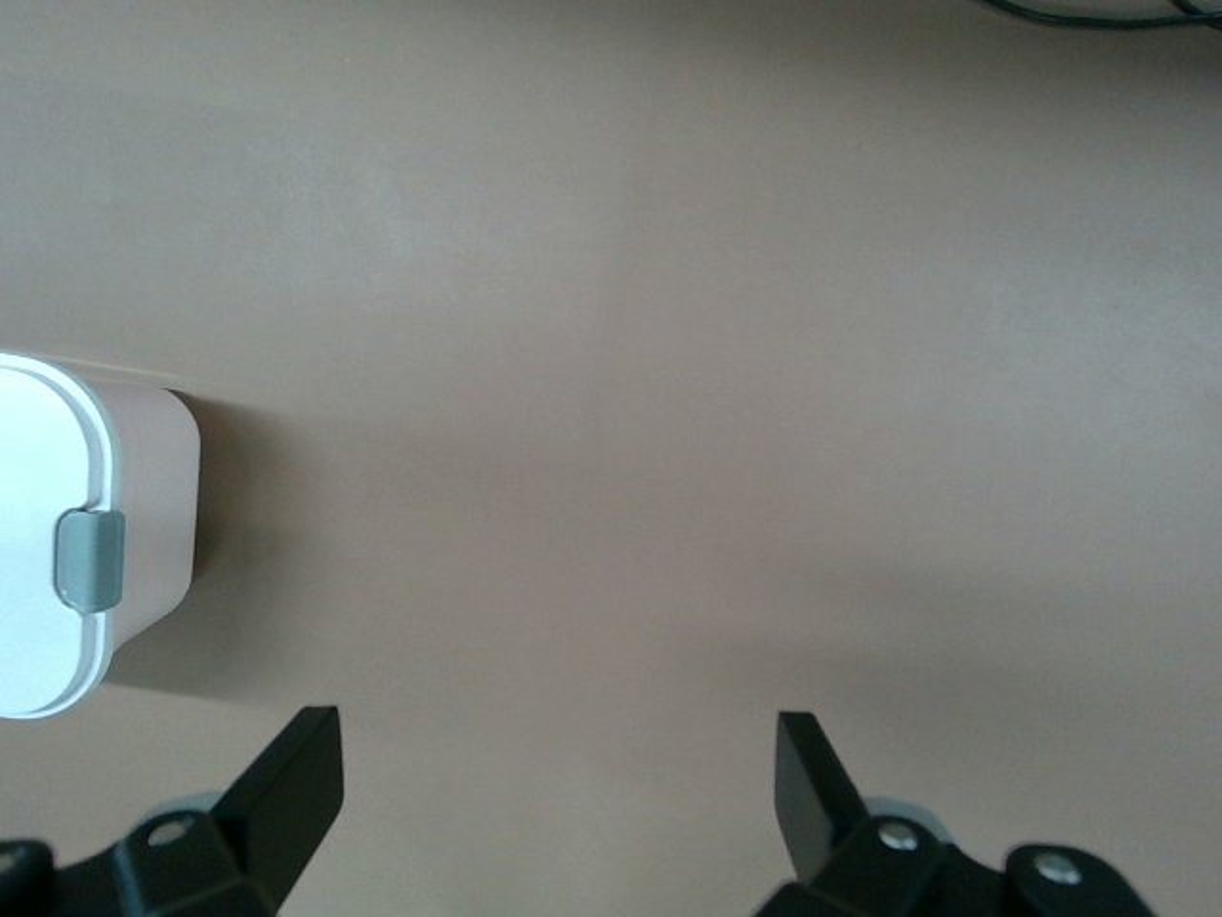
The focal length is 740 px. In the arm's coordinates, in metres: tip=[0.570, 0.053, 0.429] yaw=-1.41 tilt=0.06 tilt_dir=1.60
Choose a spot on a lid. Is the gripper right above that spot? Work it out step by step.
Lid: at (62, 533)
Spot straight below the gripper: (628, 477)
Offset right in the picture ≈ -0.346 m
Offset up in the picture ≈ -0.012 m
Picture right, in the arm's axes = (cos(yaw), sin(yaw)) = (cos(-1.41), sin(-1.41)) = (0.160, -0.987)
Picture up, in the arm's axes = (-sin(yaw), cos(yaw)) = (0.987, 0.160)
Move = offset right × picture right + offset up × picture up = -0.346 × (0.160, -0.987) + (-0.012) × (0.987, 0.160) = (-0.067, 0.340) m
New position = tip + move = (0.570, 0.053) + (-0.067, 0.340) = (0.503, 0.393) m
Distance to move = √((-0.067)² + 0.340²) = 0.347 m
Lined up (within 0.02 m)? 0.347 ≥ 0.02, so no
